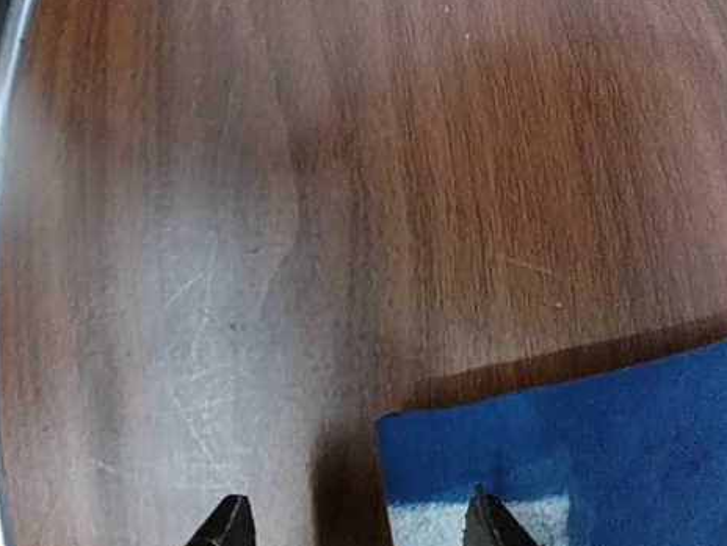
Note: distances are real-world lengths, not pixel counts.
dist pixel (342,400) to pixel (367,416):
0.007 meters.
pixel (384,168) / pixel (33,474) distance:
0.135 meters.
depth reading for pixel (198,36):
0.145 meters.
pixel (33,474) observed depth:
0.128 meters.
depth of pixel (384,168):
0.137 meters.
